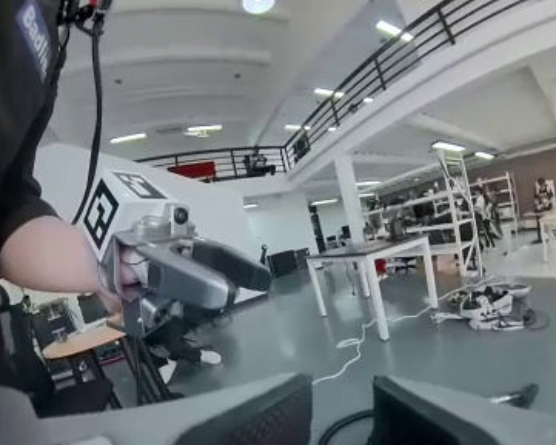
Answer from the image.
From where this photo was taken, how far away is pixel column 413, row 160?
(A) 5.18 metres (B) 9.80 metres
-> A
How far away does pixel column 248, row 268 sit from the point where this was shot?
(A) 0.23 metres (B) 0.13 metres (C) 0.74 metres (D) 0.41 metres
-> A
Pixel column 504, row 131 is less than 2 metres from camera, true?
(A) Yes (B) No
-> B
I'm trying to tell which is farther from the camera, pixel column 482, row 130 or pixel column 519, row 174.
(A) pixel column 482, row 130 (B) pixel column 519, row 174
-> B
